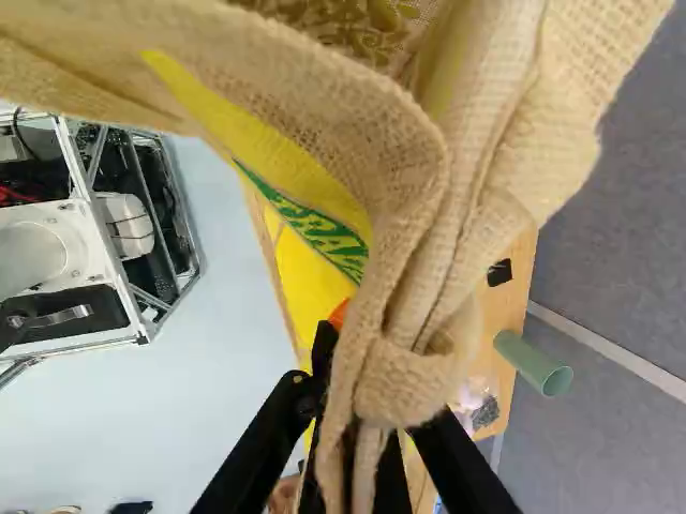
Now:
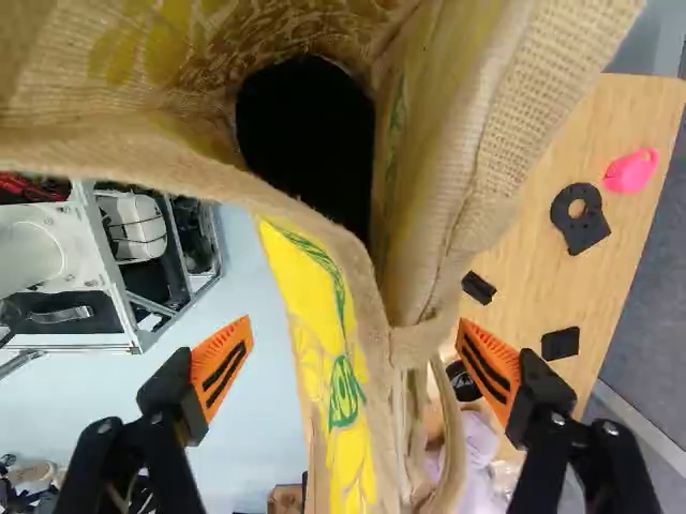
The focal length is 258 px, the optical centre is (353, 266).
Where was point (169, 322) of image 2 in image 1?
[166, 315]
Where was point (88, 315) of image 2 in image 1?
[86, 314]
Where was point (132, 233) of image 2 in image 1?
[124, 230]
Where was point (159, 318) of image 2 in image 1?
[155, 311]
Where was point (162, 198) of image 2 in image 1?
[146, 198]
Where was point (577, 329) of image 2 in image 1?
[508, 260]
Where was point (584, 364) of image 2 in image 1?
[518, 287]
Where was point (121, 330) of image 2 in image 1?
[124, 323]
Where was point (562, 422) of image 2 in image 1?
on the gripper
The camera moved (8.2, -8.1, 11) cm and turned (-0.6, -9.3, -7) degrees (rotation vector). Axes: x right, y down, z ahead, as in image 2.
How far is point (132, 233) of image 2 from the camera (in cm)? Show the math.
In image 1: (124, 230)
Lens distortion: small
Without the rotation = (124, 230) rotated by (0.6, 9.3, 7) degrees = (195, 209)
Shift in x = 195 - 132 = 63 px
Pixels from centre = 195 - 353 = -158 px
Depth = (focal length * move right - pixels from centre * move ahead) / shift = (258 * 8.2 - (-158) * 11) / 63 = (2115.6 - (-1738)) / 63 = 3853.6 / 63 = 61.2 cm
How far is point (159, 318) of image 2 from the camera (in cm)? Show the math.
In image 1: (155, 311)
Lens distortion: small
Without the rotation = (155, 311) rotated by (0.6, 9.3, 7) degrees = (211, 284)
Shift in x = 211 - 159 = 52 px
Pixels from centre = 211 - 353 = -142 px
Depth = (focal length * move right - pixels from centre * move ahead) / shift = (258 * 8.2 - (-142) * 11) / 52 = (2115.6 - (-1562)) / 52 = 3677.6 / 52 = 70.7 cm
